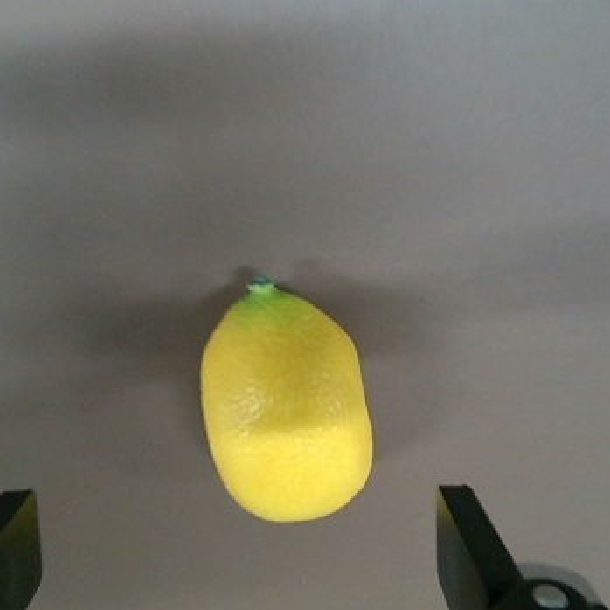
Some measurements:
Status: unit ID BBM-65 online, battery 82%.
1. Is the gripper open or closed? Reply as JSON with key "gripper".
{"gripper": "open"}
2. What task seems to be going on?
The gripper seems to be getting ready to pick up the lemon.
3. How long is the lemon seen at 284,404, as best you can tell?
~8.3 centimeters.
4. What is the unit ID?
The unit ID is BBM-65.
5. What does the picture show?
A yellow lemon with a green tip lies on a plain grey surface, with dark gripper fingers at the bottom corners.
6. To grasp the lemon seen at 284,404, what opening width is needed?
~5.4 centimeters.
